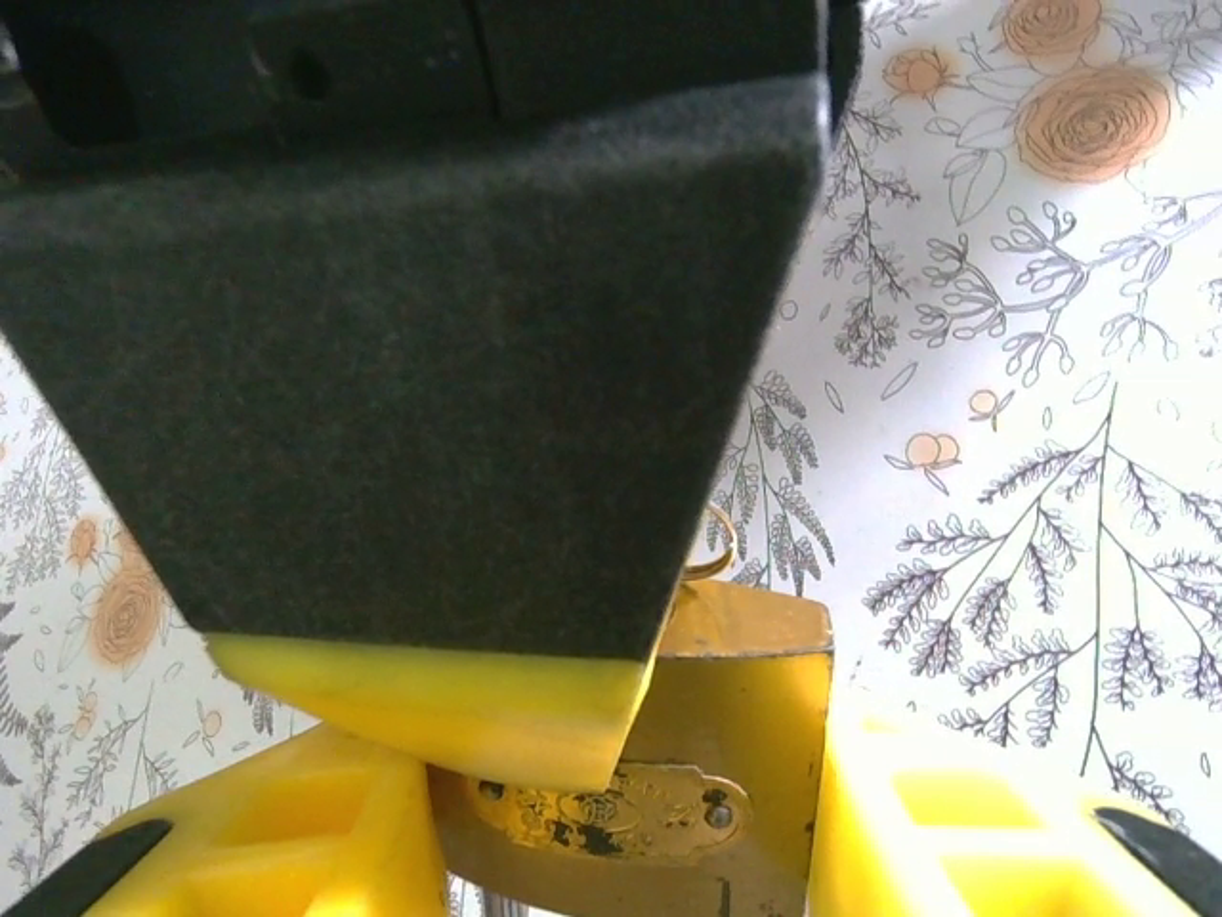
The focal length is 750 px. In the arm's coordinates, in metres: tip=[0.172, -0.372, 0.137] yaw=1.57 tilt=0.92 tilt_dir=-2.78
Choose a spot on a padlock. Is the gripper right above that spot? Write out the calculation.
Padlock: pixel (659, 765)
Where the gripper would land: (631, 732)
Offset right in the image ≈ 0.011 m
Offset up in the image ≈ -0.004 m
Image right, in the arm's axes = (cos(yaw), sin(yaw)) = (cos(1.57), sin(1.57)) = (0.001, 1.000)
Image up, in the arm's axes = (-sin(yaw), cos(yaw)) = (-1.000, 0.001)
Move = offset right × image right + offset up × image up = 0.011 × (0.001, 1.000) + (-0.004) × (-1.000, 0.001) = (0.004, 0.011) m
Goal = tip + move = (0.172, -0.372) + (0.004, 0.011) = (0.176, -0.361) m
Length of the move = √(0.004² + 0.011²) = 0.012 m
Lined up (within 0.02 m)? 0.012 < 0.02, so yes
